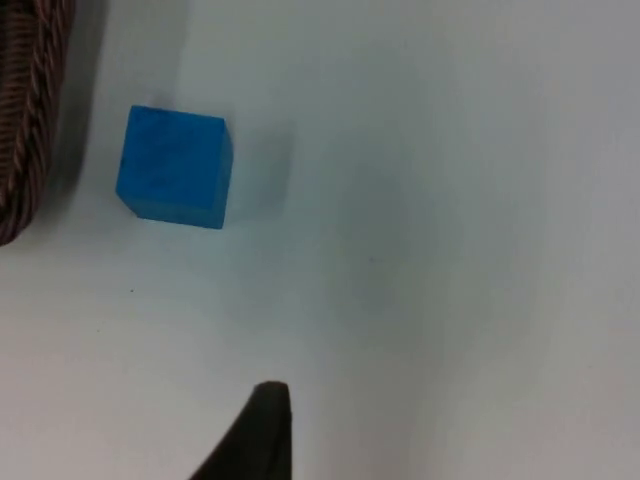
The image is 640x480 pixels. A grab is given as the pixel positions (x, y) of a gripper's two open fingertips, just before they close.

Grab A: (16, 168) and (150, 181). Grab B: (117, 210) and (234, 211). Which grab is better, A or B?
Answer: B

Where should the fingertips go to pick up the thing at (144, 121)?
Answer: [[115, 167], [245, 184]]

